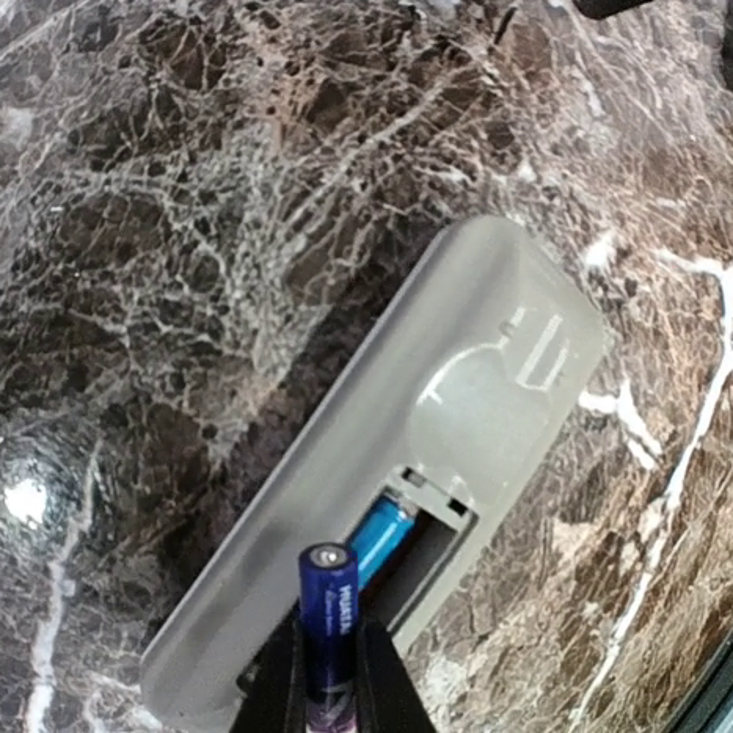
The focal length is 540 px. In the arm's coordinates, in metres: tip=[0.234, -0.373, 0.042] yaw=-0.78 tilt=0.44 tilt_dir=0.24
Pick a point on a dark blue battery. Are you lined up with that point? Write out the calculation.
Dark blue battery: pixel (327, 567)
Where the gripper would land: (332, 643)
Offset right in the image: about -0.003 m
Offset up in the image: about 0.020 m
Image right, in the arm's axes = (cos(yaw), sin(yaw)) = (cos(-0.78), sin(-0.78)) = (0.711, -0.703)
Image up, in the arm's axes = (-sin(yaw), cos(yaw)) = (0.703, 0.711)
Move = offset right * image right + offset up * image up = -0.003 * (0.711, -0.703) + 0.020 * (0.703, 0.711) = (0.012, 0.016) m
Target = tip + move = (0.234, -0.373) + (0.012, 0.016) = (0.246, -0.357) m
Distance to move = sqrt(0.012^2 + 0.016^2) = 0.02000 m
Lined up (within 0.02 m)? 0.02000 >= 0.02, so no
